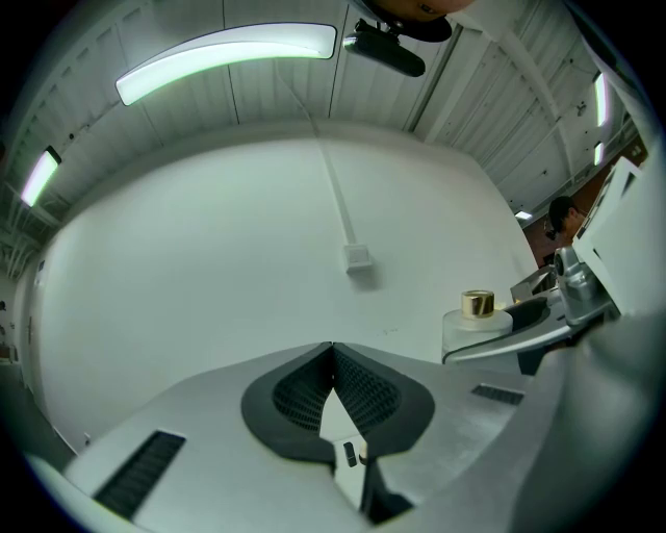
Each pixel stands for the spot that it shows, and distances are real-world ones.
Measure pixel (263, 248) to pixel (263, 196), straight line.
About 25.5cm
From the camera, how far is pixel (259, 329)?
About 42.6cm
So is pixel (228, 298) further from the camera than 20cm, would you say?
Yep
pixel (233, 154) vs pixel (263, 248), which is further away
Pixel (233, 154)
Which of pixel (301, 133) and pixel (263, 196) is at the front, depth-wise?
Pixel (263, 196)
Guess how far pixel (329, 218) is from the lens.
About 60.5cm
